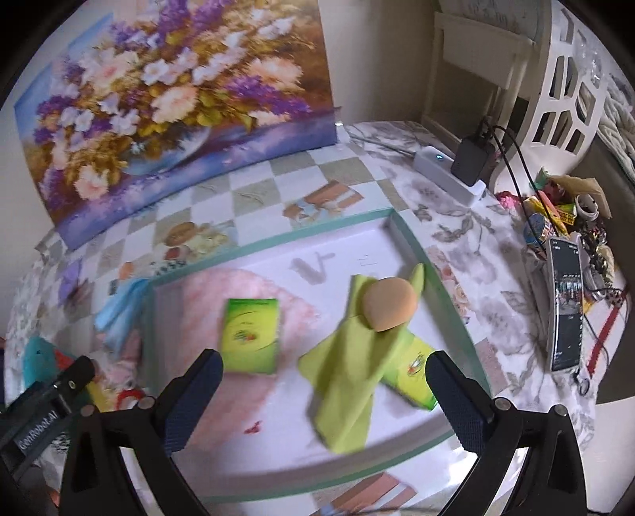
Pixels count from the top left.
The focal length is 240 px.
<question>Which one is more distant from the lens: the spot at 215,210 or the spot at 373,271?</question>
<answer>The spot at 215,210 is the more distant one.</answer>
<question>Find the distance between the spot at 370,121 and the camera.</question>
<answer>Roughly 16.9 inches from the viewpoint.</answer>
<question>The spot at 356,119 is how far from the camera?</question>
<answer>Approximately 16.4 inches.</answer>
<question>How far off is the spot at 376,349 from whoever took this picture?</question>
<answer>7.7 inches.</answer>
